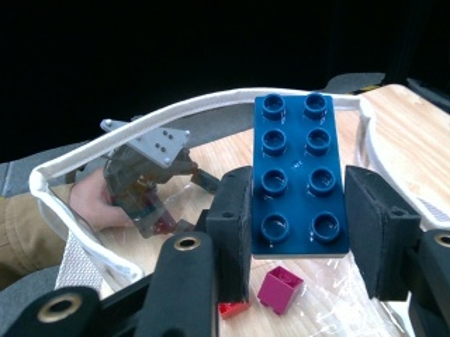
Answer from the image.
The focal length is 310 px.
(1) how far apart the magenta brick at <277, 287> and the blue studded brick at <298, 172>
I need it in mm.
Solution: That's roughly 205 mm.
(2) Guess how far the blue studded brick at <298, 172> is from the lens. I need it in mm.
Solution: 125 mm or so.
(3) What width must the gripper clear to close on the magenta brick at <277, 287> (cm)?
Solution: The magenta brick at <277, 287>: about 4 cm.
